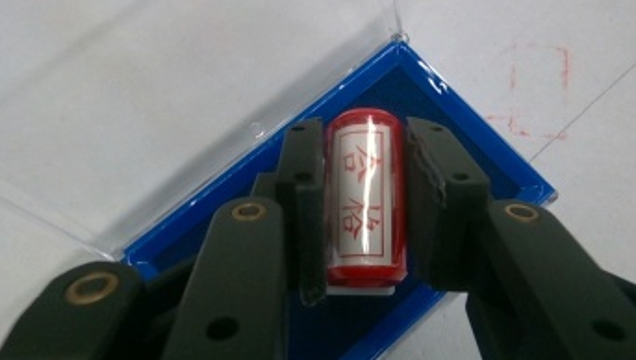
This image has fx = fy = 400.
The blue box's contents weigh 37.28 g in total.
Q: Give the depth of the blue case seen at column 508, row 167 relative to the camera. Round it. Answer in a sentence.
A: It's 14 cm away.
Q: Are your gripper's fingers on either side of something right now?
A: Yes, they are.
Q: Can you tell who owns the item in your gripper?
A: No, I can't tell from the photo who owns it.
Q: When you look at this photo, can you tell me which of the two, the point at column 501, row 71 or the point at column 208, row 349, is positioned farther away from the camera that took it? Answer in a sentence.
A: The point at column 501, row 71 is further away.
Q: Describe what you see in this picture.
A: My dark gripper fingers are around a small red cylinder with a white label bearing red characters, above an open blue box with a clear lid on a pale surface.
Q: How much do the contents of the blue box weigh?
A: 37.28 g
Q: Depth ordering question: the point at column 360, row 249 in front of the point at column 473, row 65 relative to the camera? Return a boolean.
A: True
